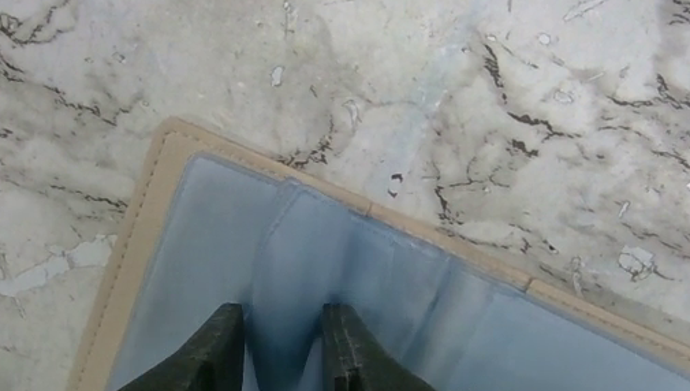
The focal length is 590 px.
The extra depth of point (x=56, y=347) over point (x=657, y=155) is 1 inch.
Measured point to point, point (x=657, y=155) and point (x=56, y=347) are 7 inches apart.
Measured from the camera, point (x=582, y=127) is 6 inches away.
